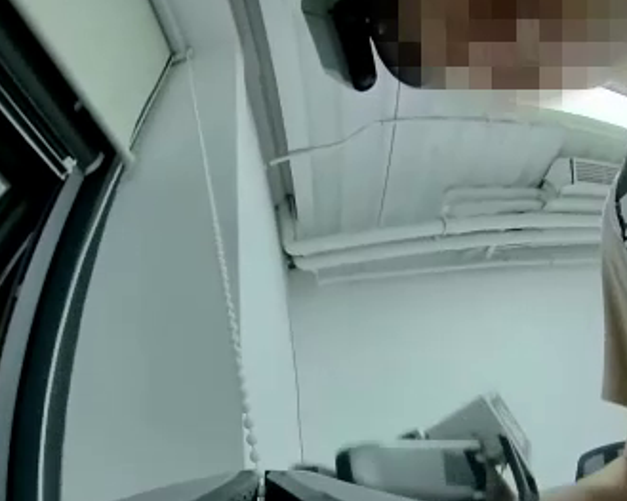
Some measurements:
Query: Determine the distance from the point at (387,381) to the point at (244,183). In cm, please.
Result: 160.8 centimeters
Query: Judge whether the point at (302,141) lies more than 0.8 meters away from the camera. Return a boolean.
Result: true
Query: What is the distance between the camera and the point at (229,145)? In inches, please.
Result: 19.8 inches
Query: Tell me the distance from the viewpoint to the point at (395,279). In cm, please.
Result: 215.7 centimeters
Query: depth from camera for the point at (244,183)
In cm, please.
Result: 50.8 centimeters
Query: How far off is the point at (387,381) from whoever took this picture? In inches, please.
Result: 66.3 inches
